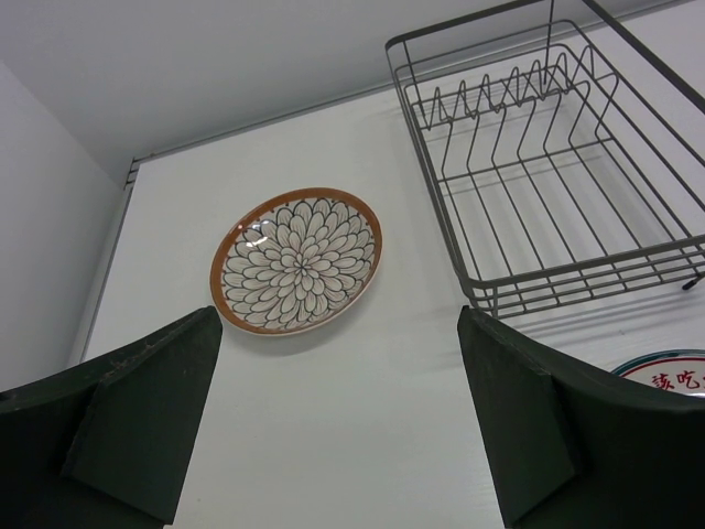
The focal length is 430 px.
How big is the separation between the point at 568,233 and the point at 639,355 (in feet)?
0.472

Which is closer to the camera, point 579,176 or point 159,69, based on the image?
point 579,176

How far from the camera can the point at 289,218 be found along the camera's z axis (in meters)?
0.551

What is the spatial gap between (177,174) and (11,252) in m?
0.254

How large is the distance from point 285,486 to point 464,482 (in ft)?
0.506

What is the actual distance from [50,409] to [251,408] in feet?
1.271

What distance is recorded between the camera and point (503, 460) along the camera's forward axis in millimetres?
107

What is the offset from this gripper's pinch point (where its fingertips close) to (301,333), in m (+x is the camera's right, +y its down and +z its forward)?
(-0.049, 0.051, 0.289)

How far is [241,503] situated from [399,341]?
0.674 feet

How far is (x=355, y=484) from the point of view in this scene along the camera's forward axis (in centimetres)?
36.7

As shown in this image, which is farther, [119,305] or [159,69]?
[159,69]

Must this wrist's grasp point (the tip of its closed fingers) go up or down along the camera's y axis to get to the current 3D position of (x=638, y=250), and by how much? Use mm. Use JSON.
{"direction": "up", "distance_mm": 29}

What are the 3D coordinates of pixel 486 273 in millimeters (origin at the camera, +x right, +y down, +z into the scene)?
(137, 9, 455)

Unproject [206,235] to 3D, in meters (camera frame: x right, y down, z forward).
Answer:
(-0.209, -0.042, 0.600)

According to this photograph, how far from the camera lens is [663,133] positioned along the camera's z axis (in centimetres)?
51.2

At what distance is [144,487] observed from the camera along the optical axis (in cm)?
9.6

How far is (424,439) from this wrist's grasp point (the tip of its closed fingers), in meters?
0.271

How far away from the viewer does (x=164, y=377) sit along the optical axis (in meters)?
0.106

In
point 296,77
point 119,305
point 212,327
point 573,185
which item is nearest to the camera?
point 212,327

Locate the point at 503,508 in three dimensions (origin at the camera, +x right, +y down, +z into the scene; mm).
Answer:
(37, 61, 108)

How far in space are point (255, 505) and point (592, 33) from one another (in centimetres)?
79.0

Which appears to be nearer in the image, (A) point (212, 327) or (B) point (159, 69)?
(A) point (212, 327)

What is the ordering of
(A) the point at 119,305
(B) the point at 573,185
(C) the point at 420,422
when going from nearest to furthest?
1. (C) the point at 420,422
2. (B) the point at 573,185
3. (A) the point at 119,305

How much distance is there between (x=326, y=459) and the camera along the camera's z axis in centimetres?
38.5

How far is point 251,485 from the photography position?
1.268 ft

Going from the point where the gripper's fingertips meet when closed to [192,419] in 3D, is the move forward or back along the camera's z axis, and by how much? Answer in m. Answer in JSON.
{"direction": "back", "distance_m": 0.026}

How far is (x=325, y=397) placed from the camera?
0.420 meters
